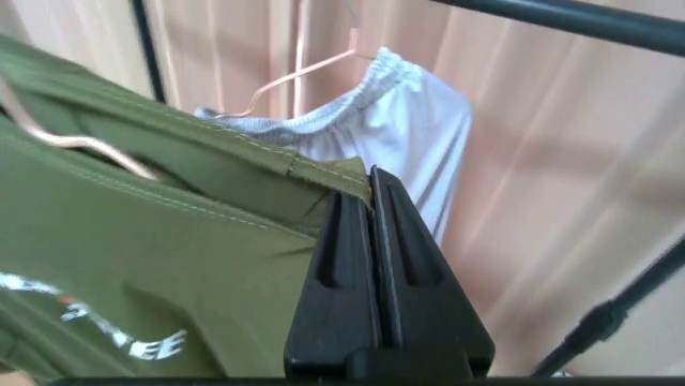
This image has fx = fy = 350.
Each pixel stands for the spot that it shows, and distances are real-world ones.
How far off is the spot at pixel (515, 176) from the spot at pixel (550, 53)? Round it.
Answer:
Around 9 inches
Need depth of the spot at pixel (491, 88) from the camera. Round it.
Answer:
Around 22 inches
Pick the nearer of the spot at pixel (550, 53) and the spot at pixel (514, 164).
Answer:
The spot at pixel (550, 53)
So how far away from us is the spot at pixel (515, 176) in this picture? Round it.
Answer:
Around 26 inches
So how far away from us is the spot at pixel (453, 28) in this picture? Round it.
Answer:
Around 21 inches
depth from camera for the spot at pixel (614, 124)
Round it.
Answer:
Around 21 inches
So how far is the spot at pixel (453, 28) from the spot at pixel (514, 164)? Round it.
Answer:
Around 11 inches
